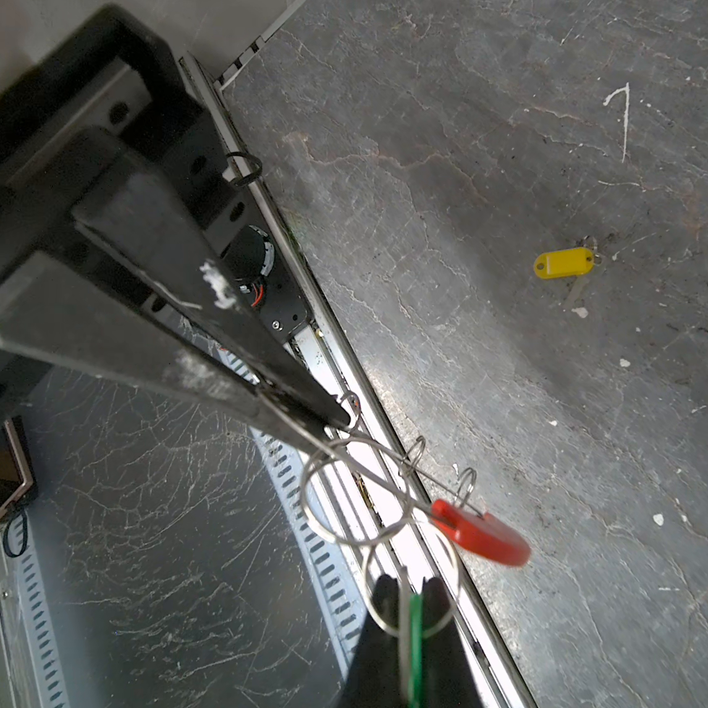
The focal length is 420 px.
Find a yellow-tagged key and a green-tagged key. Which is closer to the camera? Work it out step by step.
Yellow-tagged key: pixel (563, 264), depth ≈ 35.7 cm
Green-tagged key: pixel (414, 629), depth ≈ 7.5 cm
Depths: 7.5 < 35.7
Answer: green-tagged key
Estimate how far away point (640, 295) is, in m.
0.339
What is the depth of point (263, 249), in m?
0.441
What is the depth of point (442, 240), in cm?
40.1
